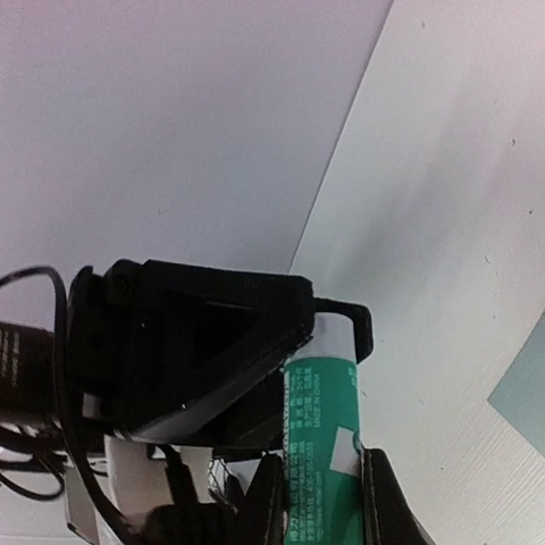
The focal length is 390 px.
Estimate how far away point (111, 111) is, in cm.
40.9
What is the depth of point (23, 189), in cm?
39.1
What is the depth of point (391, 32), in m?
0.493
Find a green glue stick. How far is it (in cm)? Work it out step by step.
Pixel: (320, 374)
Edges: (284, 429), (359, 429)
Size in pixels = 359 − 284 = 75 px
Real size ≈ 1.8 cm
Distance from the camera = focal length × real size ÷ size in pixels = 390 × 1.8 ÷ 75 = 9.4 cm
